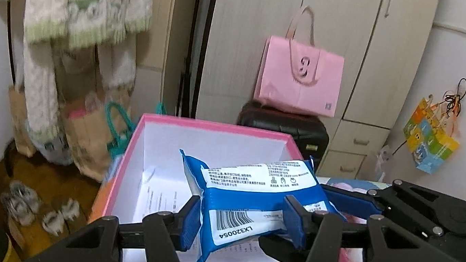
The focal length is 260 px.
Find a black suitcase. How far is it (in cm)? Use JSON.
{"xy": [309, 134], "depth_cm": 93.3}
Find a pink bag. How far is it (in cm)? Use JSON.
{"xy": [298, 78], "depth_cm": 91.5}
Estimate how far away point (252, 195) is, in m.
0.155
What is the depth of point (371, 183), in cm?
49.1
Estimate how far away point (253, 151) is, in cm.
35.3
